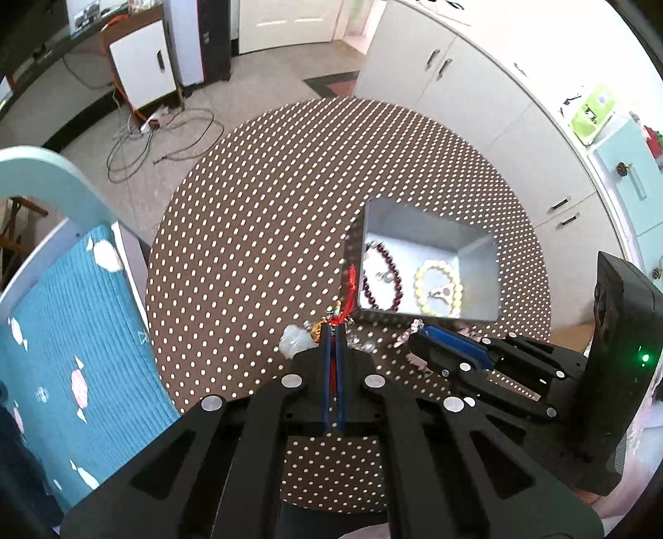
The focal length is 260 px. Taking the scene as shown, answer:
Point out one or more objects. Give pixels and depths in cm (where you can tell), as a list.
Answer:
- dotted table (269, 232): 28.1 cm
- teal cushion (62, 311)

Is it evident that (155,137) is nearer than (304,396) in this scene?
No

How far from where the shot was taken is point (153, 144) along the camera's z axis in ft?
3.65

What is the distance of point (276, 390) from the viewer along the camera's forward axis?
0.234 ft

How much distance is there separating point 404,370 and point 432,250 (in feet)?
0.51

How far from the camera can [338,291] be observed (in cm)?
27.8

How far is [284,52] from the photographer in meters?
1.55

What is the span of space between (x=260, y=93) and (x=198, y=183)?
153.1cm

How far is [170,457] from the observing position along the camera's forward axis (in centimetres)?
4.3

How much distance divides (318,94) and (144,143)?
46.43 inches

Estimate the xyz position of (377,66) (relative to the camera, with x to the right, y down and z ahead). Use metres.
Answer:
(0.258, -1.117, 1.074)

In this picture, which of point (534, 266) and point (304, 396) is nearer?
point (304, 396)

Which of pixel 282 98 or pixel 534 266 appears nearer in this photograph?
pixel 534 266

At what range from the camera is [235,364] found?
0.770 feet

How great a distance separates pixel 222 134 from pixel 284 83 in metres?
0.64

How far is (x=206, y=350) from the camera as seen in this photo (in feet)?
0.76

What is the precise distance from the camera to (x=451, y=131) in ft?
1.34

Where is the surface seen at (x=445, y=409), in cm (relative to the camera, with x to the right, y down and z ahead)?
(3.4, 4.1, 6.1)
